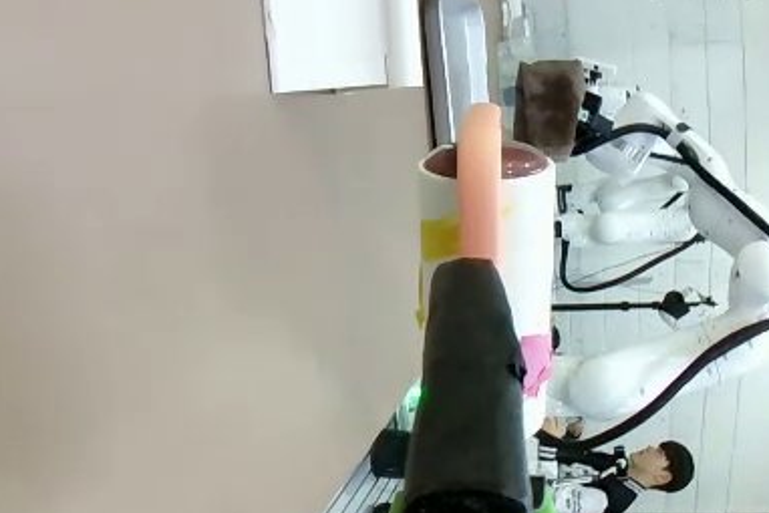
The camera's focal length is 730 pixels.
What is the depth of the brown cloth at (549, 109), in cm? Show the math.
True size ≈ 10.0 cm
Endpoints: (517, 108), (579, 111)
Apparent size = √((579 − 517)² + (111 − 108)²) = 62 px
Distance = focal length × true size / apparent size = 730 × 10.0 / 62 = 117.7 cm
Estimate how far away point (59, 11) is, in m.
0.285
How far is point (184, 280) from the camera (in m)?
0.397
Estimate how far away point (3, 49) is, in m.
0.255
